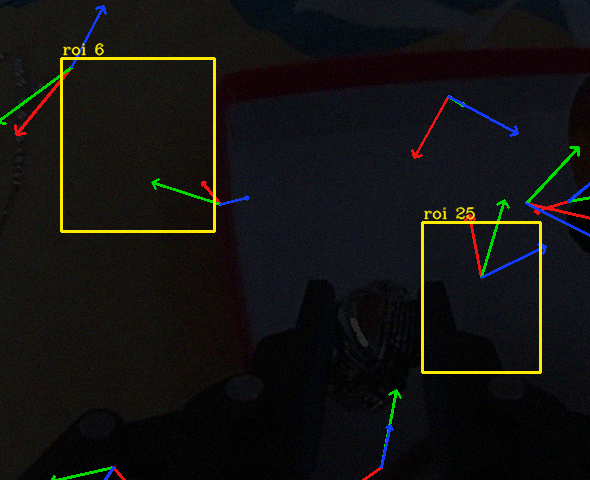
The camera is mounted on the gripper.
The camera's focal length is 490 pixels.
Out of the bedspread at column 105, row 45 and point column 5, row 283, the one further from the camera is the bedspread at column 105, row 45.
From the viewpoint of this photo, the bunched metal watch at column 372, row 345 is 106 millimetres away.
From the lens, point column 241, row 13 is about 217 millimetres away.
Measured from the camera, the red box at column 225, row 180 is 151 millimetres away.
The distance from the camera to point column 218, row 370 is 153 millimetres.
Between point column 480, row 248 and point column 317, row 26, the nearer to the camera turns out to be point column 480, row 248.
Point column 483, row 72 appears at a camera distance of 172 millimetres.
